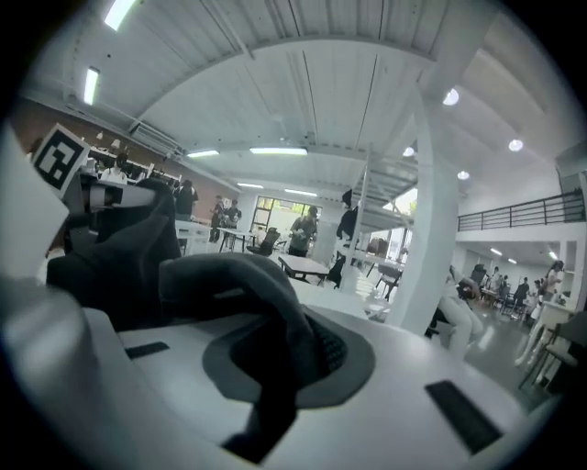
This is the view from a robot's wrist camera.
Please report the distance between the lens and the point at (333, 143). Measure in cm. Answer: 228
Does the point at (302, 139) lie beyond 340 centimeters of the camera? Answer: No.
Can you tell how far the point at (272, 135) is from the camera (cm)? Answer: 240
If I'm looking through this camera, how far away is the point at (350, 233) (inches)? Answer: 42
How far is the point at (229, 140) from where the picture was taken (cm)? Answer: 273
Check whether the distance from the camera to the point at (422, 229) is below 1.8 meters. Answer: Yes.
